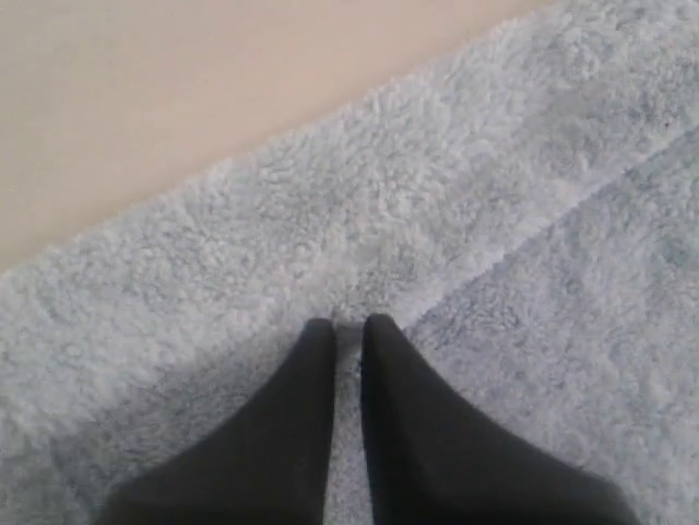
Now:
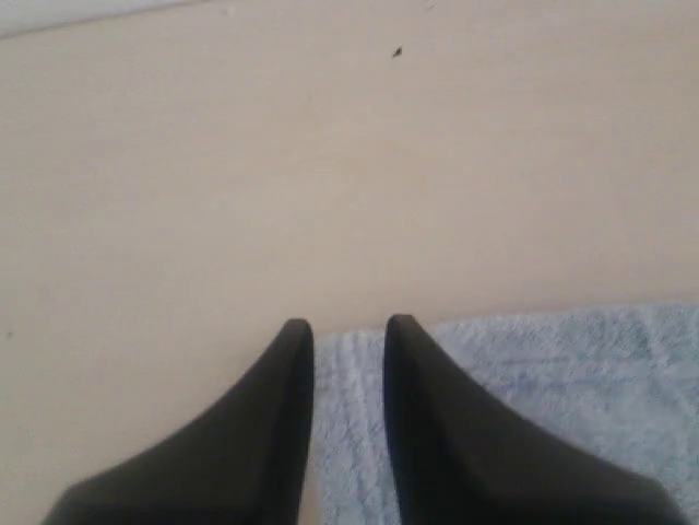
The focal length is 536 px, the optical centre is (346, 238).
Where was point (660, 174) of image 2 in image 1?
out of view
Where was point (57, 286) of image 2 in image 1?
out of view
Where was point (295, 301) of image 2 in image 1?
out of view
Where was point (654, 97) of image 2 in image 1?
out of view
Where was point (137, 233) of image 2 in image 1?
out of view
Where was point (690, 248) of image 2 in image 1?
out of view
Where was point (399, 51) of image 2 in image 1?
out of view
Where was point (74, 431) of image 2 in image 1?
out of view
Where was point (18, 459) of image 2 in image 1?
out of view
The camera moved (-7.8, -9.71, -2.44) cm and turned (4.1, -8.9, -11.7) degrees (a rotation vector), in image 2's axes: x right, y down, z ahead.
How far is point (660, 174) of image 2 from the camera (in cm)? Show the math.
Match in image 1: out of view, so can't triangulate
Estimated depth ≈ 19.6 cm
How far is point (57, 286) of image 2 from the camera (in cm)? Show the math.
Match in image 1: out of view, so can't triangulate
Estimated depth ≈ 23.1 cm
